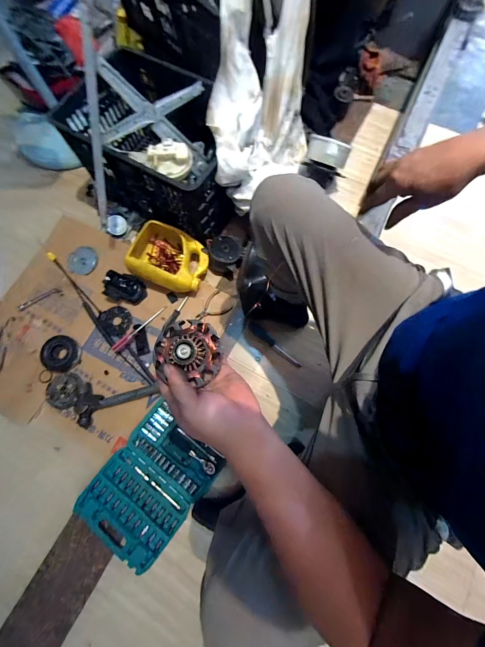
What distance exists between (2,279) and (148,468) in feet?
2.68

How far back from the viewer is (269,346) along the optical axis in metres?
0.82

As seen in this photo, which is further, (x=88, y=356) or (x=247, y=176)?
(x=88, y=356)

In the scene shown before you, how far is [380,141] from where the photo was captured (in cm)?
107.7

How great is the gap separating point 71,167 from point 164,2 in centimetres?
59.6

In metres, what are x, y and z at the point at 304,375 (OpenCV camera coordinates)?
(0.185, 0.155, 0.798)

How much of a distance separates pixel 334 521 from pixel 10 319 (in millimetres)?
1061

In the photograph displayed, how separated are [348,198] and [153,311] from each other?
815mm

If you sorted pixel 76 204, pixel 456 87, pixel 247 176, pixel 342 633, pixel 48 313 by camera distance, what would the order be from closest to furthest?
1. pixel 342 633
2. pixel 247 176
3. pixel 48 313
4. pixel 76 204
5. pixel 456 87

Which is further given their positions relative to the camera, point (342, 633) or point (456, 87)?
point (456, 87)

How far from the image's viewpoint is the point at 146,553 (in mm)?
693

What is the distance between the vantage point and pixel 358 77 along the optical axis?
3.654ft

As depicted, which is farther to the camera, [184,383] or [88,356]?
[88,356]

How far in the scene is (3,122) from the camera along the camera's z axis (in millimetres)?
1095

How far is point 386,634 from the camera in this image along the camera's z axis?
0.719 feet

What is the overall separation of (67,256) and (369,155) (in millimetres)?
1177

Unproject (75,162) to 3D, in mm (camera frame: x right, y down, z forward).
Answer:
(-622, -599, 1002)

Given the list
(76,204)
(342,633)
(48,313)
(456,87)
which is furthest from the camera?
(456,87)

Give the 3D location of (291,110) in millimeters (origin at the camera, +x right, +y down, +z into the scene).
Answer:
(162, -701, 884)

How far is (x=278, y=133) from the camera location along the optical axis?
0.87 meters

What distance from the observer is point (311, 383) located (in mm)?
789

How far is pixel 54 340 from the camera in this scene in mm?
832

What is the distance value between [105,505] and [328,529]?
0.70 meters
